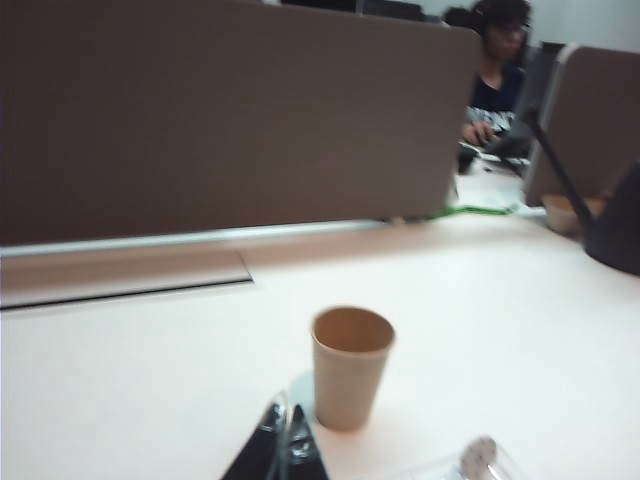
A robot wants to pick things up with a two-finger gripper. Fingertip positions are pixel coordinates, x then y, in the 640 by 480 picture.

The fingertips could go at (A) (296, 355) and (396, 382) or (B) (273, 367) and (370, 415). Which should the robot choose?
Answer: A

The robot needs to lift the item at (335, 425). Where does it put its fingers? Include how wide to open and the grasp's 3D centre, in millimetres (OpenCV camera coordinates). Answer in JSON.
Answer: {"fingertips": [[298, 347], [400, 365]], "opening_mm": 90, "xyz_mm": [18, 101, 397]}

